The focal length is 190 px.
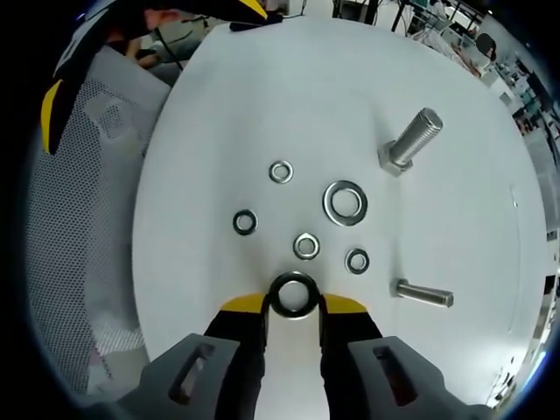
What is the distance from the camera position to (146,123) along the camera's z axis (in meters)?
0.159

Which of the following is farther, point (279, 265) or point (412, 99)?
point (412, 99)

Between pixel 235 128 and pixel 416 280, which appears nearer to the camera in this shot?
pixel 416 280

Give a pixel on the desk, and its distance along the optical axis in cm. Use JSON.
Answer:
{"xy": [228, 105], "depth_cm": 16.1}

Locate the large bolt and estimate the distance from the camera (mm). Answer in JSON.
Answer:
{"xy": [411, 141], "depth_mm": 103}

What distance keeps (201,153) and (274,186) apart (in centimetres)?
7.6

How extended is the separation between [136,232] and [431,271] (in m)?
0.273

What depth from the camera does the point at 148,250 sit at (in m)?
0.131

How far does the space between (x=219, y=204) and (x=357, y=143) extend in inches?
5.00

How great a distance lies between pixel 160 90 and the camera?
167mm

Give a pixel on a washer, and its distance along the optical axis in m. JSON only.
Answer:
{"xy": [293, 285], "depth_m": 0.123}

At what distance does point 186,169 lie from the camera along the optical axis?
0.146 m

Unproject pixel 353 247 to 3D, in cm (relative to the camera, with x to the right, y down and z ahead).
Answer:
(4.8, 2.4, 12.8)

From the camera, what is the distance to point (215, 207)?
0.451 ft

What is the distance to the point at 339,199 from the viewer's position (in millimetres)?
136

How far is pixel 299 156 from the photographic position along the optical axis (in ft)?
0.475

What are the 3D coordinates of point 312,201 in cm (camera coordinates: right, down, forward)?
(1.9, -0.9, 13.6)

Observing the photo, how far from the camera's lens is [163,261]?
129 mm

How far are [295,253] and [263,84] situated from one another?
0.177 metres
